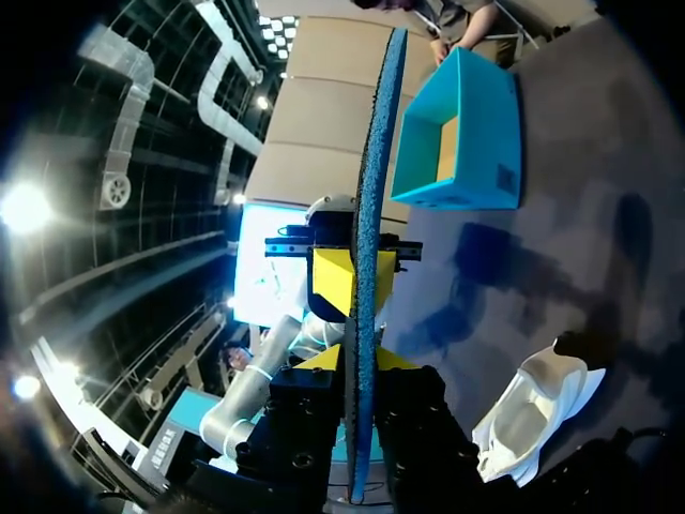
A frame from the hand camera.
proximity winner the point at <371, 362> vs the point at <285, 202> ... the point at <371, 362>
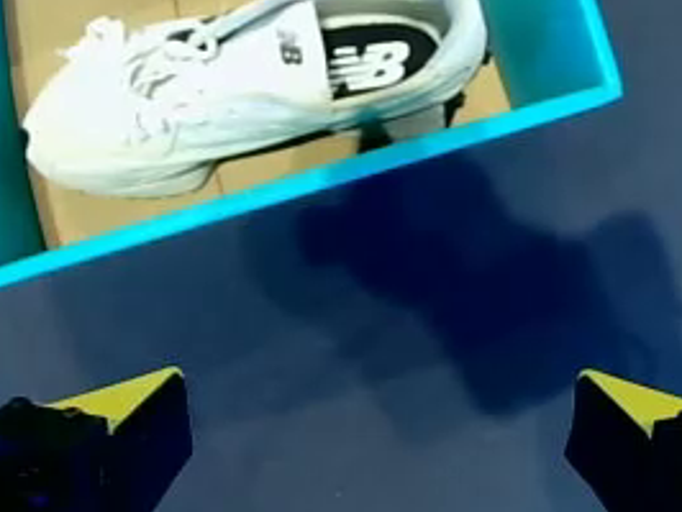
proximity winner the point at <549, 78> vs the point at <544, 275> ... the point at <549, 78>
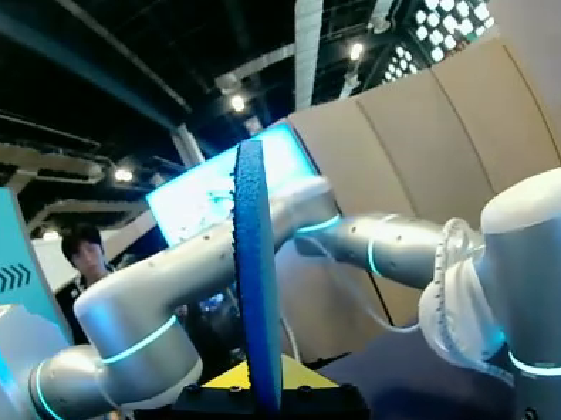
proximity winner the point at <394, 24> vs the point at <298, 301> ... the point at <298, 301>
